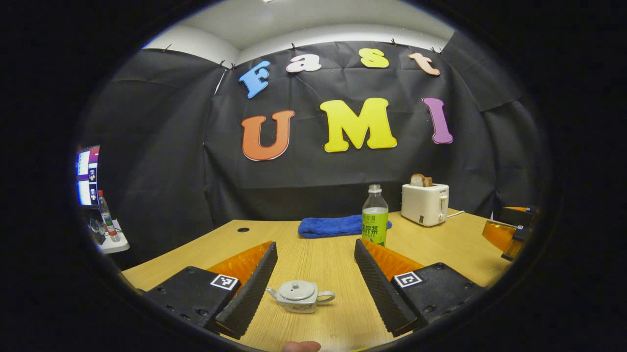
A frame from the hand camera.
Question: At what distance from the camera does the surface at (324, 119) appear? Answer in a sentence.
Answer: From the viewpoint of this photo, the surface at (324, 119) is 0.714 meters away.

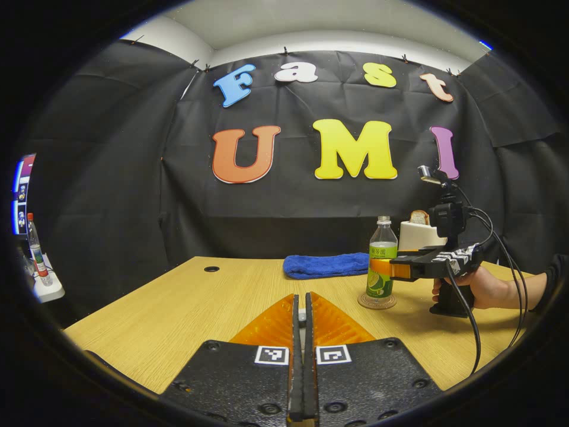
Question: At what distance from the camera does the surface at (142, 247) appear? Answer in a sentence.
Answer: From the viewpoint of this photo, the surface at (142, 247) is 0.635 meters away.

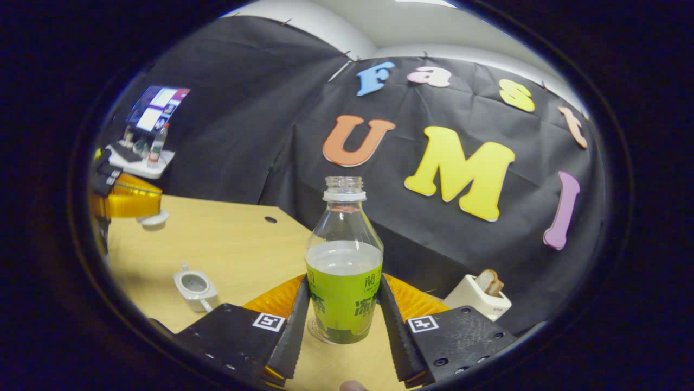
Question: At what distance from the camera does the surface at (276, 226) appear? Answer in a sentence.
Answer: From the viewpoint of this photo, the surface at (276, 226) is 0.673 meters away.

